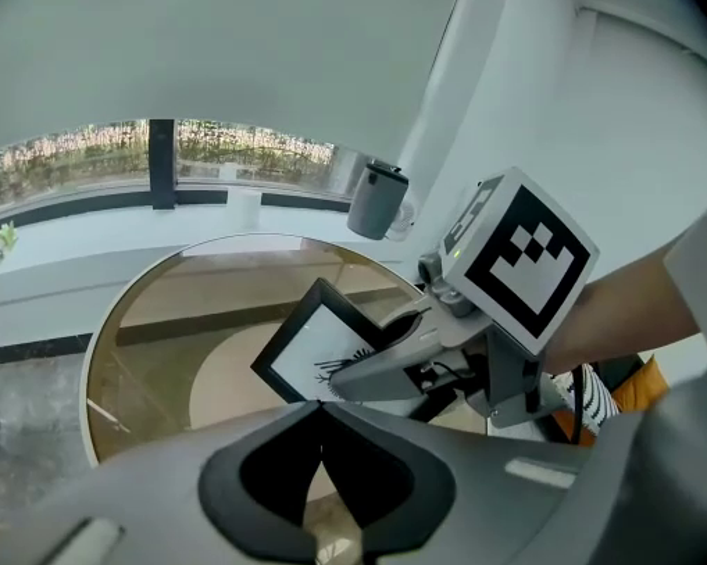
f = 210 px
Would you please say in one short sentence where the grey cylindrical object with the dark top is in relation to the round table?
The grey cylindrical object is just beyond the round table, near the window.
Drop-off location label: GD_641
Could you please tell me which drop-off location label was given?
The label is GD_641.
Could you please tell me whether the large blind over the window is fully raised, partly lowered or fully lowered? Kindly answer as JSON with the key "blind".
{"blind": "partly lowered"}
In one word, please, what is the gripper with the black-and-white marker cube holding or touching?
Frame
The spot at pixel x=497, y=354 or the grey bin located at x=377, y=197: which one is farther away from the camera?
The grey bin located at x=377, y=197 is deeper.
